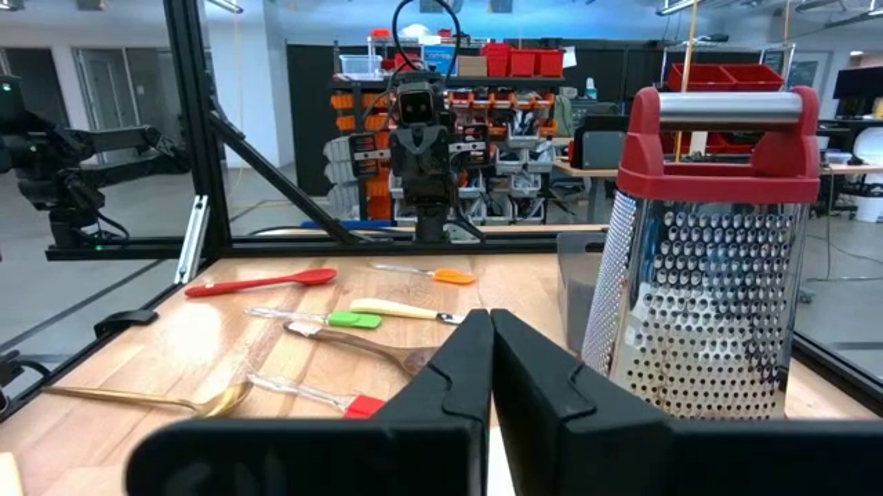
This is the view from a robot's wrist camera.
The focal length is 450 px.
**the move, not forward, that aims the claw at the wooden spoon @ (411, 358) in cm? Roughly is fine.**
left 4 centimetres; down 20 centimetres

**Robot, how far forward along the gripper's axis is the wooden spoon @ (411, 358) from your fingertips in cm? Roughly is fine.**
28 centimetres

